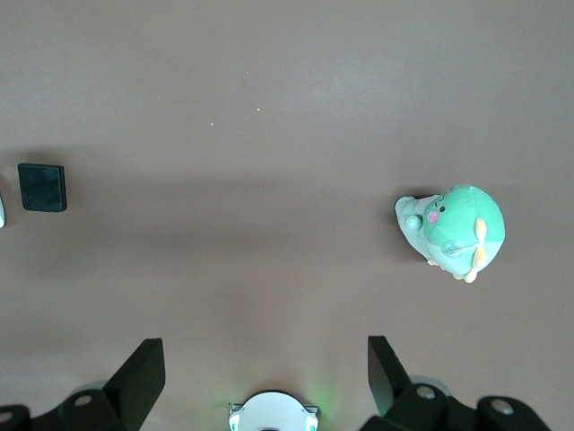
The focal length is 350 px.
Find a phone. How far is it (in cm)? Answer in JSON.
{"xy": [43, 188], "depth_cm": 60.8}
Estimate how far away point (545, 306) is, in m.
0.662
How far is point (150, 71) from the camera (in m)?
0.572
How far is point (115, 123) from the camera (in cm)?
59.5
